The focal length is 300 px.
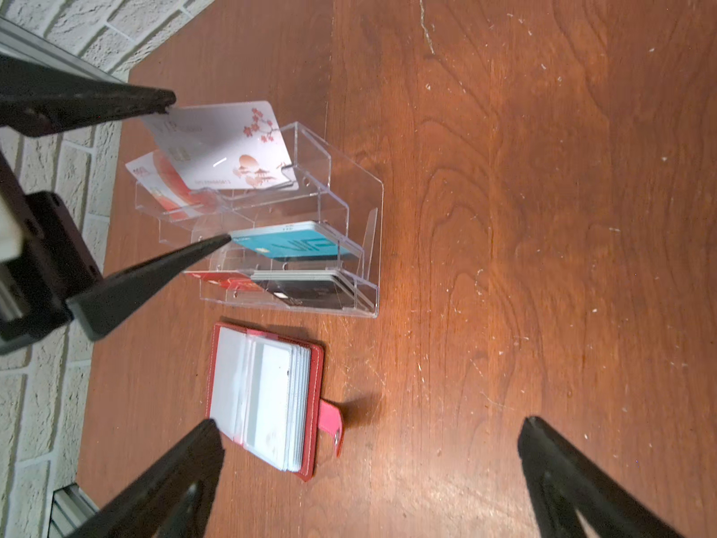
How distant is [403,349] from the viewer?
22.6 cm

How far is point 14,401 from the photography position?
54.2cm

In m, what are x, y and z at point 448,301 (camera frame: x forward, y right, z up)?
(0.210, 0.063, -0.021)

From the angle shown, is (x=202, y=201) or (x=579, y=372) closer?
(x=579, y=372)

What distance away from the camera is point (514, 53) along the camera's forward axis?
19.9 centimetres

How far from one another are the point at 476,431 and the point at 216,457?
0.528 ft

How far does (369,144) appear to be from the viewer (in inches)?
10.23

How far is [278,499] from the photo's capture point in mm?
280

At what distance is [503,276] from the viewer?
0.191 meters

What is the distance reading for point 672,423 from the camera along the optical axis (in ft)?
0.467

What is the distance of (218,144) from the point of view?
188mm

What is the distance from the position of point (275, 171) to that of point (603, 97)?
0.201 metres

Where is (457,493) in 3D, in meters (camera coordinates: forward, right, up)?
(0.195, 0.064, -0.136)

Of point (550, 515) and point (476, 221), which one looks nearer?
point (550, 515)

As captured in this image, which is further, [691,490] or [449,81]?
[449,81]

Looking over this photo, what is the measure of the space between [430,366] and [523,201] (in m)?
0.121

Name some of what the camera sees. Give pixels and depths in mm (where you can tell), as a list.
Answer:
- card holder (313, 372): 264 mm
- clear rack (366, 200)

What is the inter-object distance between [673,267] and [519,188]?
86 millimetres
